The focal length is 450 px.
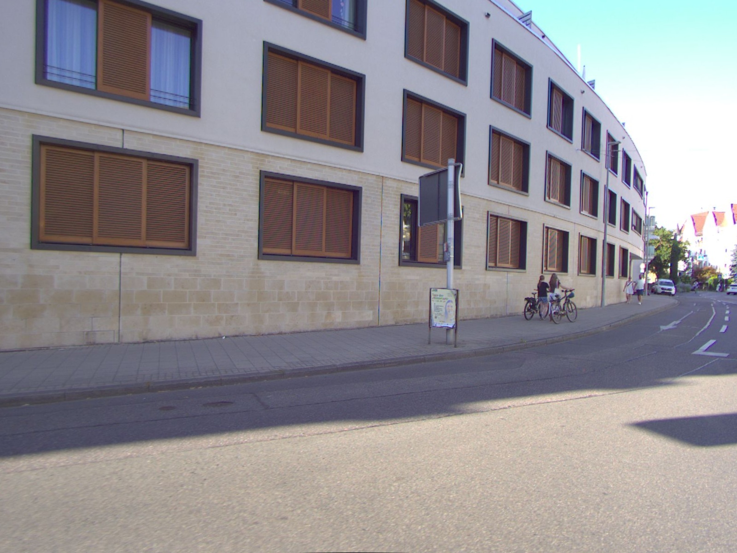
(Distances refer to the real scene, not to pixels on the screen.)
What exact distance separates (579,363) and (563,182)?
15.7 m

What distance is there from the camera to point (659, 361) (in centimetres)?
863

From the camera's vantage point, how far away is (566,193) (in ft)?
71.6

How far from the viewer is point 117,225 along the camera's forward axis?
9341 mm

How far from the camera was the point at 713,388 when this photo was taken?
649 cm

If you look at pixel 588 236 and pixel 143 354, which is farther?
pixel 588 236

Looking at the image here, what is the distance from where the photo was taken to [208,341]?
9149 millimetres

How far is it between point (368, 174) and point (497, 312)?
302 inches

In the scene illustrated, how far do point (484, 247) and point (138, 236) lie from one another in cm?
1152

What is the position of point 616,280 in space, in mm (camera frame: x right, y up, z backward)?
(16334, -242, -30351)

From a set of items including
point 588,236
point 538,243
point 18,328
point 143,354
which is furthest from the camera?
point 588,236

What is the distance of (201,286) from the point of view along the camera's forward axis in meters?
10.2

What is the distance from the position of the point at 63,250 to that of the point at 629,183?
36.0 metres

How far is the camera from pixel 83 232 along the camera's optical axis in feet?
29.6

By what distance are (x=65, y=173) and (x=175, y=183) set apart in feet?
6.76

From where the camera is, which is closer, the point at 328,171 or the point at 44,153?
the point at 44,153

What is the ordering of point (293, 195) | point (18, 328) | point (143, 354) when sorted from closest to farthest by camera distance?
point (143, 354)
point (18, 328)
point (293, 195)

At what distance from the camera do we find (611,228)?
28.5 meters

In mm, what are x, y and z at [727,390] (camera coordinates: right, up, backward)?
(4966, -1511, -6392)

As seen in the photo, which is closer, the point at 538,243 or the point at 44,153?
the point at 44,153

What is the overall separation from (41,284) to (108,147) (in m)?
2.94

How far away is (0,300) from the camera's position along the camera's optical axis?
8.17 meters

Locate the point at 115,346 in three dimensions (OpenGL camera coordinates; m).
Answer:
(-4.62, -1.24, -8.17)
